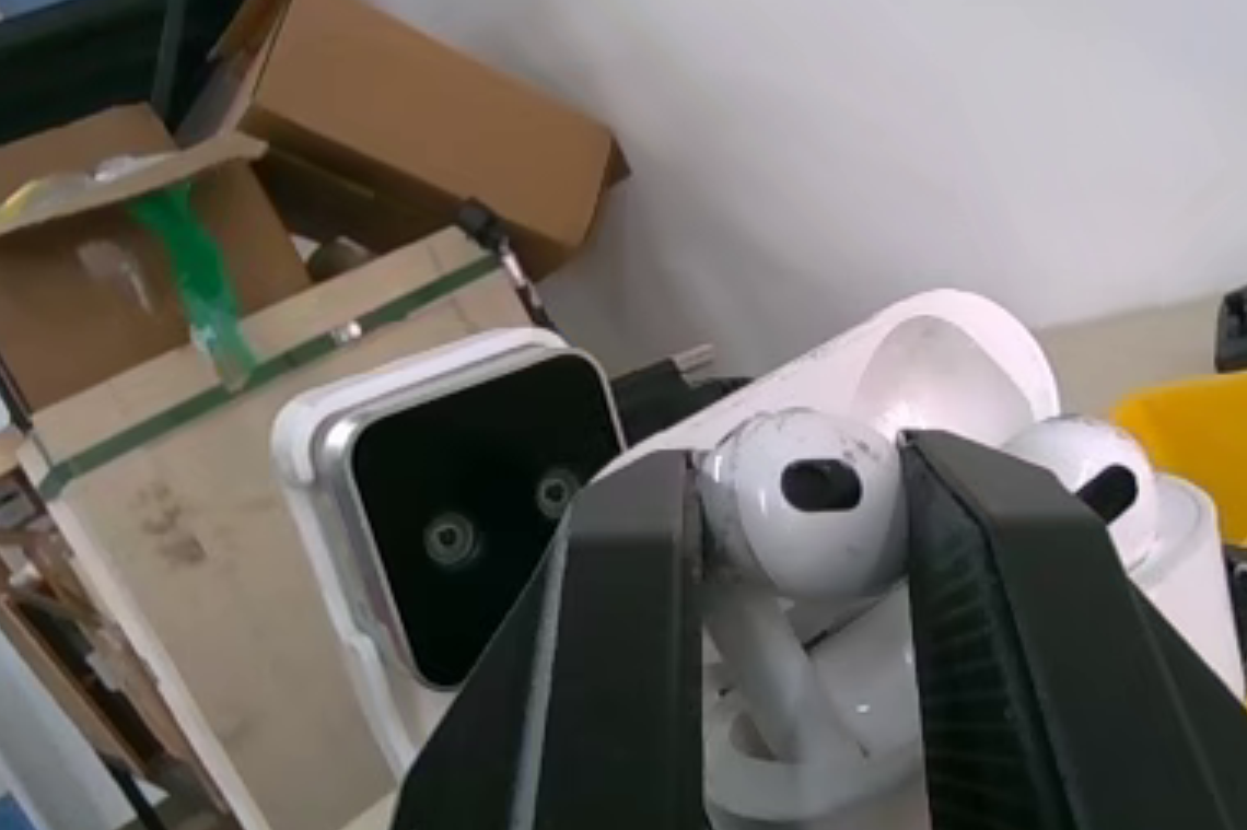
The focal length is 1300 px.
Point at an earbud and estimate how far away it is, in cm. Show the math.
Location: (1087, 457)
Opposite edges: (1045, 422), (1156, 530)
Apparent size = √((1156 - 1045)² + (530 - 422)²) = 155 px
Real size ≈ 1.4 cm
Distance = focal length × real size / apparent size = 1300 × 1.4 / 155 = 11.7 cm
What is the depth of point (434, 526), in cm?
18.6
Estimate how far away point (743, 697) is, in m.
0.11
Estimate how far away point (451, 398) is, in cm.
18.9
